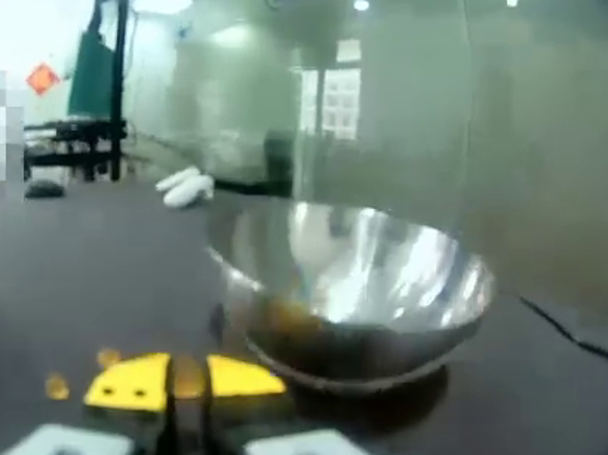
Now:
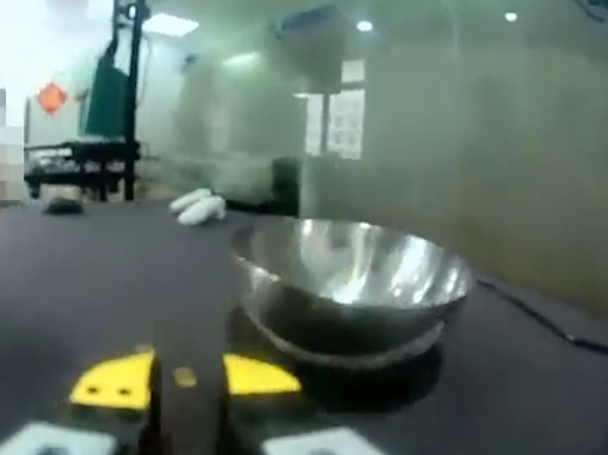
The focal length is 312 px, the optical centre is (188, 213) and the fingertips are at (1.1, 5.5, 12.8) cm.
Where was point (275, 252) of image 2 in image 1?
[262, 240]
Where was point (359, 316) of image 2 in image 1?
[361, 339]
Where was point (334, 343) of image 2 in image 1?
[333, 365]
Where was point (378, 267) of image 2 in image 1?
[383, 260]
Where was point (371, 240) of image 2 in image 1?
[375, 229]
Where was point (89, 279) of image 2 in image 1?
[65, 272]
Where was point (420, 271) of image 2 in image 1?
[431, 269]
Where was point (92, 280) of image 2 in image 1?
[68, 273]
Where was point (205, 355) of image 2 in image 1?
[188, 355]
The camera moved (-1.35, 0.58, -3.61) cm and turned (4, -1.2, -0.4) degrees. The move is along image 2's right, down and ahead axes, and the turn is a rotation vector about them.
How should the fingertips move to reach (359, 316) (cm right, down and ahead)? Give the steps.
Match in image 1: (361, 339)
Lens distortion: too large to triangulate
Depth by eye ~ 13.4 cm
Right of the camera ~ 8.6 cm
Down from the camera ~ 5.2 cm
Offset = (right, down, depth) - fingertips = (8.6, 5.2, 13.4) - (1.1, 5.5, 12.8) = (7.5, -0.3, 0.6) cm
Between the fingers? no
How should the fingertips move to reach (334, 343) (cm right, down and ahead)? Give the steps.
Match in image 1: (333, 365)
Lens distortion: significant, but it mostly cancels in the depth
With the camera's turn undone = (333, 365) rotated by (-4, 1.2, 0.4) degrees = (346, 396)
Parallax in y = 396 - 343 = 53 px
Pixels from centre = 396 - 213 = 183 px
Depth = (focal length * move down - pixels from centre * move ahead) / parallax = (312 * 0.58 - 183 * (-3.61)) / 53 = (180.96 - (-660.63)) / 53 = 841.59 / 53 = 15.9 cm
Right of the camera ~ 8.7 cm
Down from the camera ~ 7.7 cm
Offset = (right, down, depth) - fingertips = (8.7, 7.7, 15.9) - (1.1, 5.5, 12.8) = (7.6, 2.2, 3.1) cm
Between the fingers? no
